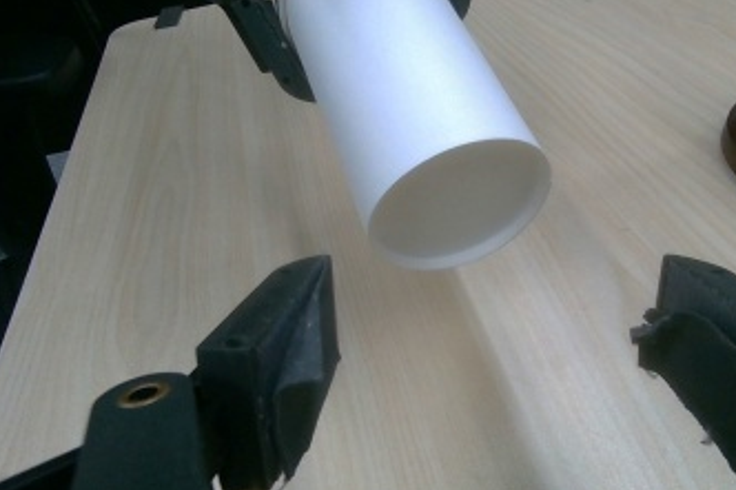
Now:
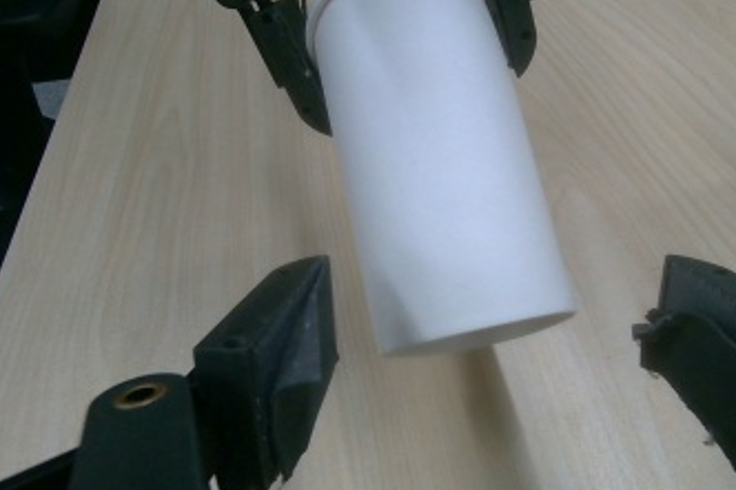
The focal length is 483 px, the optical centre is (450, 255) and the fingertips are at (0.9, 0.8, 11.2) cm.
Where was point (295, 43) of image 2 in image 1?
[270, 19]
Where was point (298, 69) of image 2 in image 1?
[274, 43]
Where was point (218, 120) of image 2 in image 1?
[215, 146]
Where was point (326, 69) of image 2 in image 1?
[300, 37]
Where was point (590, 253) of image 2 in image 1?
[563, 223]
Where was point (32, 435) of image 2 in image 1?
[57, 425]
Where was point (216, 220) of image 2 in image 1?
[217, 230]
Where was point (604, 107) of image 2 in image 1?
[565, 100]
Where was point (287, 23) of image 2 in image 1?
[262, 4]
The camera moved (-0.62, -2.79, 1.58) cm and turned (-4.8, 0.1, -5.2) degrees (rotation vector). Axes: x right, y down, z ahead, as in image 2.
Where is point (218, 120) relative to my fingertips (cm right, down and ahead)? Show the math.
Same point in image 1: (215, 146)
Lens distortion: small
With the camera's turn undone = (215, 146) rotated by (4.8, -0.1, 5.2) degrees = (221, 81)
Disparity in y = 81 - 120 = -39 px
Pixels from centre = 81 - 255 = -174 px
Depth = (focal length * move down - pixels from centre * move ahead) / disparity = (483 * (-2.79) - (-174) * 1.58) / (-39) = (-1347.57 - (-274.92)) / (-39) = -1072.65 / (-39) = 27.5 cm
Right of the camera = (x - centre x) * depth / focal length = (218 - 450) * 27.5 / 483 = -13.2 cm
Down from the camera = (y - centre y) * depth / focal length = (120 - 255) * 27.5 / 483 = -7.7 cm
Offset = (right, down, depth) - fingertips = (-13.2, -7.7, 27.5) - (0.9, 0.8, 11.2) = (-14.1, -8.5, 16.3) cm
If I closed now, would that point be between the fingertips? no
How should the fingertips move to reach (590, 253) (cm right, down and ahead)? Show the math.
Same point in image 1: (563, 223)
Lens distortion: small
With the camera's turn undone = (563, 223) rotated by (4.8, -0.1, 5.2) degrees = (567, 193)
Disparity in y = 193 - 253 = -60 px
Pixels from centre = 193 - 255 = -62 px
Depth = (focal length * move down - pixels from centre * move ahead) / disparity = (483 * (-2.79) - (-62) * 1.58) / (-60) = (-1347.57 - (-97.96)) / (-60) = -1249.61 / (-60) = 20.8 cm
Right of the camera = (x - centre x) * depth / focal length = (590 - 450) * 20.8 / 483 = 6.0 cm
Down from the camera = (y - centre y) * depth / focal length = (253 - 255) * 20.8 / 483 = -0.1 cm
Offset = (right, down, depth) - fingertips = (6.0, -0.1, 20.8) - (0.9, 0.8, 11.2) = (5.1, -0.9, 9.6) cm
If I closed now, would that point be between the fingertips? no
